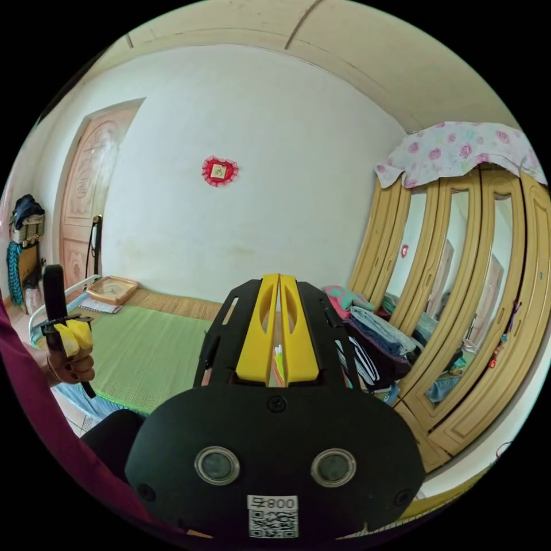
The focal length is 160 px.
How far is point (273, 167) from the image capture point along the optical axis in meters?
1.300

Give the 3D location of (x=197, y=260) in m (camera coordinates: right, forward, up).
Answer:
(-0.777, 1.445, 0.179)

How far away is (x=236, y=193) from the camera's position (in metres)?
1.326

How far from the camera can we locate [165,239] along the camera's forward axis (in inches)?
51.01

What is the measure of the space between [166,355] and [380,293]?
177.9 cm

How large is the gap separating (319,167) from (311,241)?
0.787 metres

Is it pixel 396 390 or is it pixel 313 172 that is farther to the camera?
pixel 313 172

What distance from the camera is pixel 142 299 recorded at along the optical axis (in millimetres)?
1207

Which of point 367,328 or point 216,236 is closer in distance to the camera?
point 367,328

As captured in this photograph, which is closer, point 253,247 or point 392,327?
point 392,327

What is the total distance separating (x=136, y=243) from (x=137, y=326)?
2.807 feet

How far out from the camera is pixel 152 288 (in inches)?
54.75

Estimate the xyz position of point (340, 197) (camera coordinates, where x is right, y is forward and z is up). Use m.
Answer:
(0.662, 1.505, 0.869)

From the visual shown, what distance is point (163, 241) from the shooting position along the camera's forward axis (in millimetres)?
1297

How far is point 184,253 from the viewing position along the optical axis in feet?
4.560

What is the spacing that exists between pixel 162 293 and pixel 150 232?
2.056 feet

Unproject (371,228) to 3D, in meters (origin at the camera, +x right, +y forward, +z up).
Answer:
(0.965, 1.441, 0.524)

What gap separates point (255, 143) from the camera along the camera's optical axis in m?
1.181

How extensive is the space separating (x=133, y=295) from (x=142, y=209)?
84.1cm

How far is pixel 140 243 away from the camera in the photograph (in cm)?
122.6

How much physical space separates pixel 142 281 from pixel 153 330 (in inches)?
28.47
